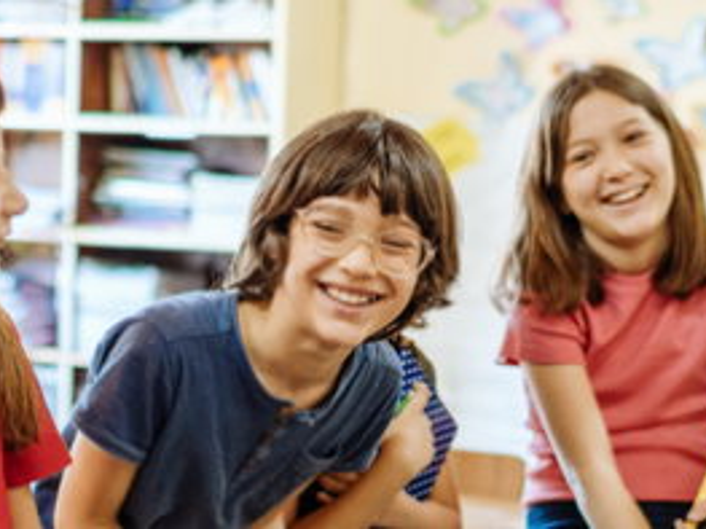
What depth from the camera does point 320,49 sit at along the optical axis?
11.6ft

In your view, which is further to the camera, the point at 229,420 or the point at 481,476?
the point at 481,476

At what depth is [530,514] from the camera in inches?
84.2

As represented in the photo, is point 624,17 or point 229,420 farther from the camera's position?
point 624,17

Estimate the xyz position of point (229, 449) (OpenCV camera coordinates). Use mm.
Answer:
(-121, 183, 1516)

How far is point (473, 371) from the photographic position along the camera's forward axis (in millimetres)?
3593

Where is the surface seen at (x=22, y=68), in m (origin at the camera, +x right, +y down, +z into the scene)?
(-0.75, -0.45, 3.52)

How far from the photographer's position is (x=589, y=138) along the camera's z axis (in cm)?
195

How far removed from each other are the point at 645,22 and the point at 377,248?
2.17 meters

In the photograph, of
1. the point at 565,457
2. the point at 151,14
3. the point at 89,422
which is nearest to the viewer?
the point at 89,422

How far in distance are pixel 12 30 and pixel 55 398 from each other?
851 mm

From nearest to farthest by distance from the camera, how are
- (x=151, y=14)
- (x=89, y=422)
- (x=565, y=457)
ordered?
(x=89, y=422) < (x=565, y=457) < (x=151, y=14)

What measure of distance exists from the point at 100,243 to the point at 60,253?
147mm

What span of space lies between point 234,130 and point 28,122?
0.50 m

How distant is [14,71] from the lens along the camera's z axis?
3521mm

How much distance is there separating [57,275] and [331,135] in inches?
84.3

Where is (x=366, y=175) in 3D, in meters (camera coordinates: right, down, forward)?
(0.01, -0.09, 1.49)

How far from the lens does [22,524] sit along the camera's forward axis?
1.52 m

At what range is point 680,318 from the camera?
1984 mm

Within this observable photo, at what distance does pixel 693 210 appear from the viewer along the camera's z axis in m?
1.99

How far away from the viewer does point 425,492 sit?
2024 mm

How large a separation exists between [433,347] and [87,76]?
102cm
